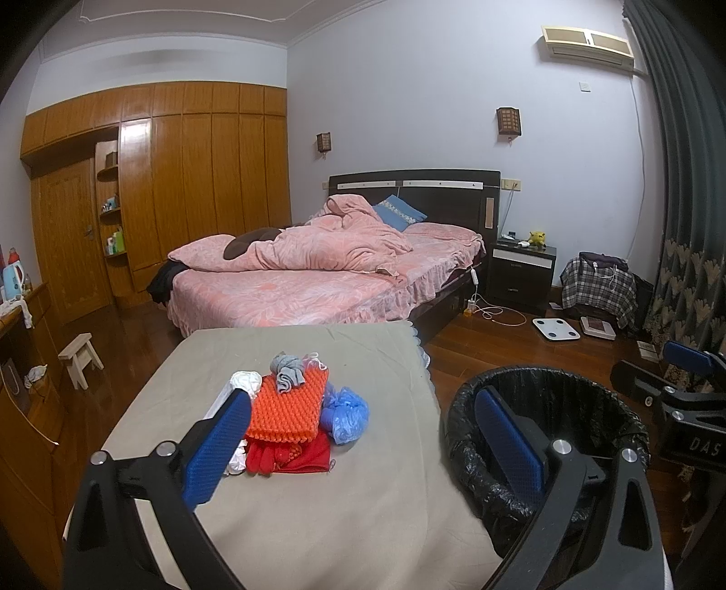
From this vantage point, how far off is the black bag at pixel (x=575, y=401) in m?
about 0.39 m
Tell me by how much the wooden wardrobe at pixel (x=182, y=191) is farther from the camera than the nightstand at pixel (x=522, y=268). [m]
about 0.71 m
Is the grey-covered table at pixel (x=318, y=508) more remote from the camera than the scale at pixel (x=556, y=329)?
no
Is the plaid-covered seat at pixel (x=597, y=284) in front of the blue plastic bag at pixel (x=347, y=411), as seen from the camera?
no
